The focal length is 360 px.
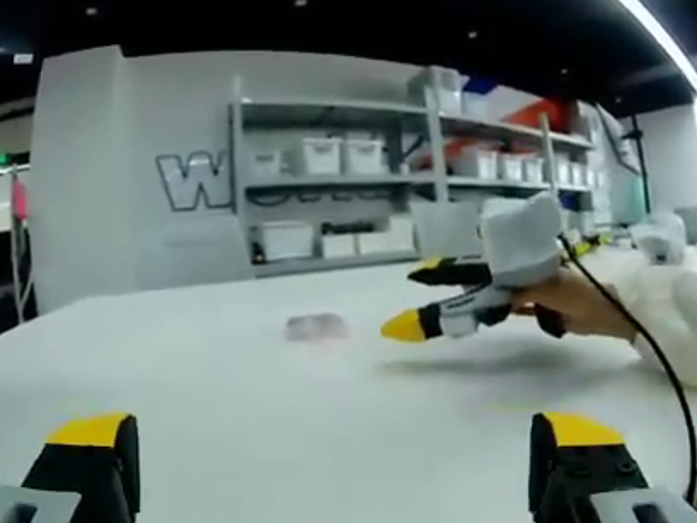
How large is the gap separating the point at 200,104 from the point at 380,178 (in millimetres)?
1596

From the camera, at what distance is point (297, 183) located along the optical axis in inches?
93.14

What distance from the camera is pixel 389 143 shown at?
3287 millimetres

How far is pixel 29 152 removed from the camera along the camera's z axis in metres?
1.882

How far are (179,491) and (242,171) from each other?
7.345 feet

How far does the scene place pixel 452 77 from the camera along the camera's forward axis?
9.743 ft

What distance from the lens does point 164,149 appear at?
8.183 ft

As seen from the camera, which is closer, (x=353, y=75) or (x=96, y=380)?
(x=96, y=380)

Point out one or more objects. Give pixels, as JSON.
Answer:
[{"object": "black cable", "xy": [667, 365]}]

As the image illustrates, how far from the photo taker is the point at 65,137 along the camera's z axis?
79.78 inches

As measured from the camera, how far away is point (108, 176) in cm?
224.1

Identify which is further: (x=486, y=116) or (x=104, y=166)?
(x=486, y=116)

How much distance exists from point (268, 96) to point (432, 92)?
4.603ft

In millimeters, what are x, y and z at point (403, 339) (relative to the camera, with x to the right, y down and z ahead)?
(52, 74, 336)

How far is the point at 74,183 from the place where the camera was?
2099 mm

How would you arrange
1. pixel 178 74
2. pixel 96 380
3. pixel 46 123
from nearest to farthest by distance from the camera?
pixel 96 380
pixel 46 123
pixel 178 74

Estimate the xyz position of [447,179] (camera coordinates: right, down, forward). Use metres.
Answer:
(0.832, -0.684, 2.915)

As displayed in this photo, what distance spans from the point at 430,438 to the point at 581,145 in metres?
4.606
